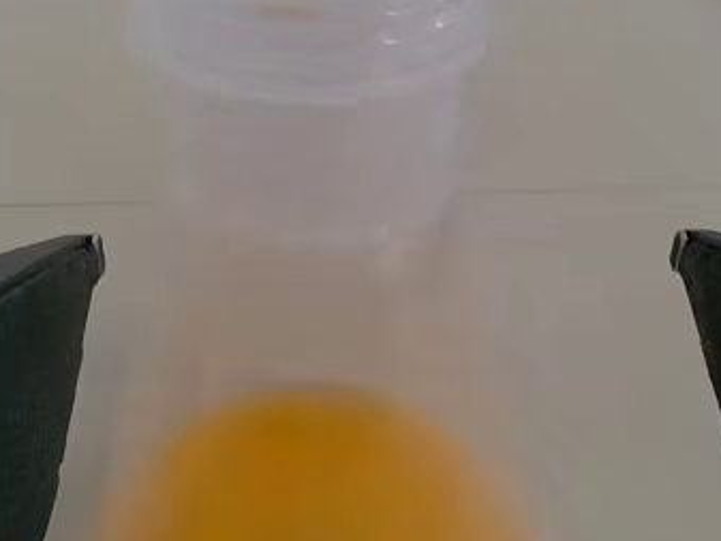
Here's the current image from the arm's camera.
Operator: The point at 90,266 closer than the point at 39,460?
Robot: No.
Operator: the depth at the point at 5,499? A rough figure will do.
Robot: 0.07 meters.
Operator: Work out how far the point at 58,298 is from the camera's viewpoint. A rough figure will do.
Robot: 0.09 meters.
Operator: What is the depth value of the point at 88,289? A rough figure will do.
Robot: 0.10 meters.
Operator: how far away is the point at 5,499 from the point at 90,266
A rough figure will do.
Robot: 0.03 meters.
